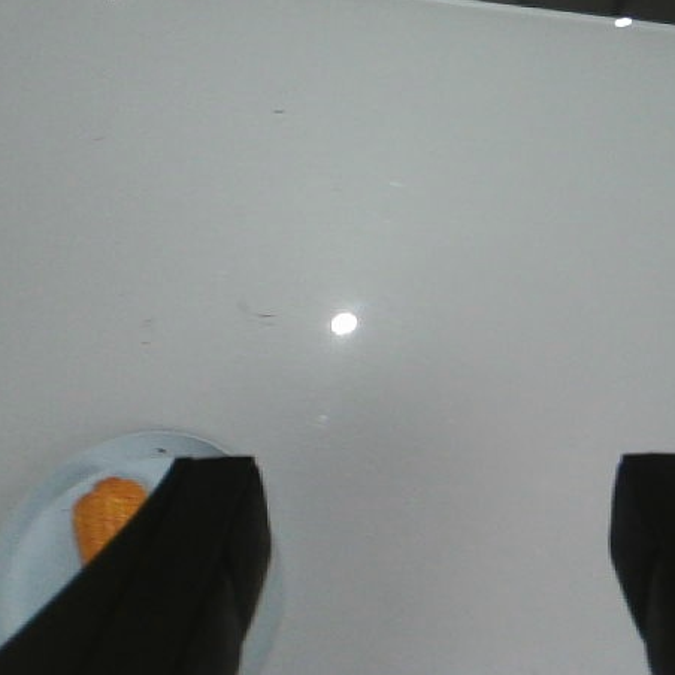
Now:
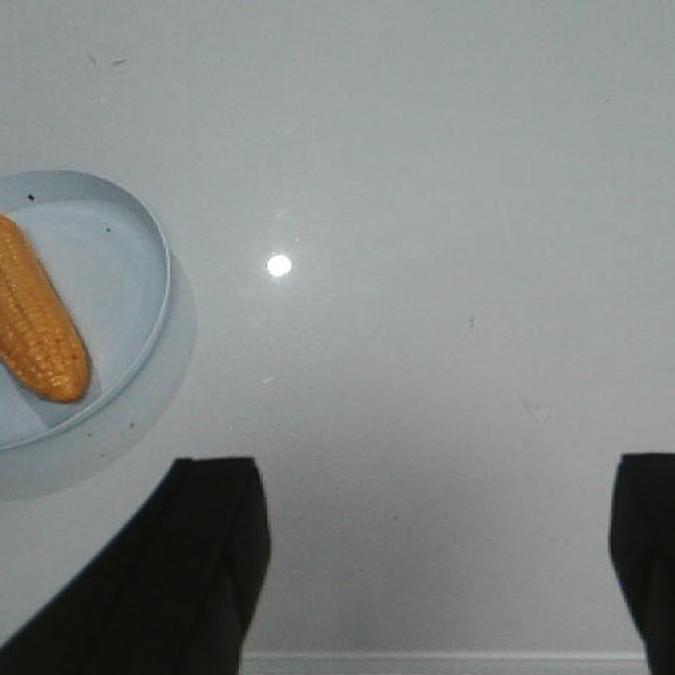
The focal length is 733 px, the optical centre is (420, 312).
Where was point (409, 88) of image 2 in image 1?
[525, 405]
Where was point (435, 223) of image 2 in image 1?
[528, 565]
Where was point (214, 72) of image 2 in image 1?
[347, 344]
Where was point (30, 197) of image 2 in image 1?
[161, 450]
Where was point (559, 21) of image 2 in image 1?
out of view
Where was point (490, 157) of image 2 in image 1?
[591, 502]
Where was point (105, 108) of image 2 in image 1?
[244, 362]
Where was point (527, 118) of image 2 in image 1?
hidden
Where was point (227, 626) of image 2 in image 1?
on the gripper
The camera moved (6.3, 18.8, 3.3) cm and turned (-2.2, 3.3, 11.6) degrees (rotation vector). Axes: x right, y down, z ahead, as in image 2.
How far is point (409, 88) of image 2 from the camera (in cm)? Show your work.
Same point in image 1: (525, 405)
Lens distortion: small
Corrected for the turn = (525, 405) rotated by (2.2, -3.3, -11.6) degrees = (496, 358)
Shift in y = 358 - 88 = 270 px
Pixels from centre = 358 - 312 = 46 px
Depth = (focal length * move down - pixels from centre * move ahead) / shift = (733 * 18.8 - 46 * 3.3) / 270 = (13780.4 - 151.8) / 270 = 13628.6 / 270 = 50.5 cm
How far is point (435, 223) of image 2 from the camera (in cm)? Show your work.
Same point in image 1: (528, 565)
Lens distortion: small
Corrected for the turn = (528, 565) rotated by (2.2, -3.3, -11.6) degrees = (529, 510)
Shift in y = 510 - 223 = 287 px
Pixels from centre = 510 - 312 = 198 px
Depth = (focal length * move down - pixels from centre * move ahead) / shift = (733 * 18.8 - 198 * 3.3) / 287 = (13780.4 - 653.4) / 287 = 13127 / 287 = 45.7 cm
